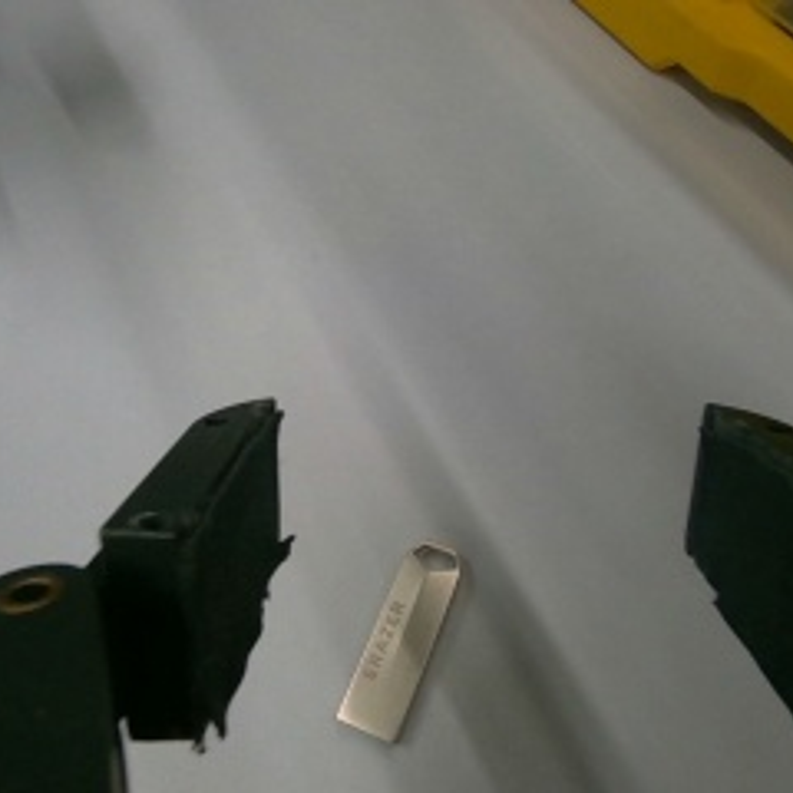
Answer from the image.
Based on the photo, the length of the silver USB stick is estimated at 0.04 m.
The distance from the camera to the silver USB stick is 0.14 m.
